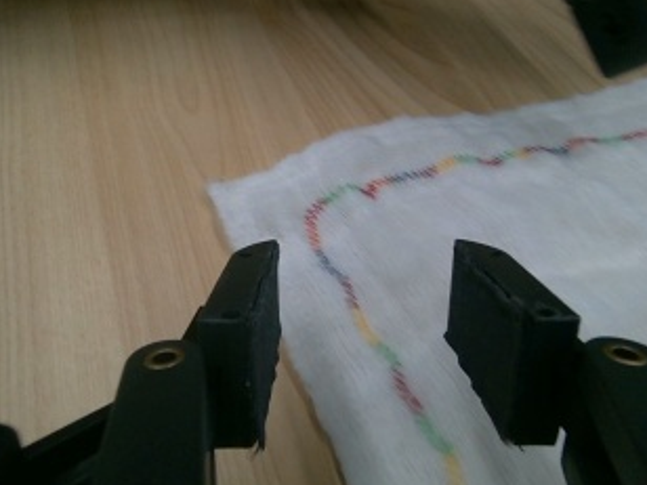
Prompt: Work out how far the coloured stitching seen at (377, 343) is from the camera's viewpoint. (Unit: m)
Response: 0.147 m

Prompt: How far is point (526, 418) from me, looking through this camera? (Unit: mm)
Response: 73 mm

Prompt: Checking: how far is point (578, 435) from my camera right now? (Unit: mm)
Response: 67 mm

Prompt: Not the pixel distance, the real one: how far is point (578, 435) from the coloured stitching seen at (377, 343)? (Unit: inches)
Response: 3.3 in

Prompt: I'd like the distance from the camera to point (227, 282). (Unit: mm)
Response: 83 mm

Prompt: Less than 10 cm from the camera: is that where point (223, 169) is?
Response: No

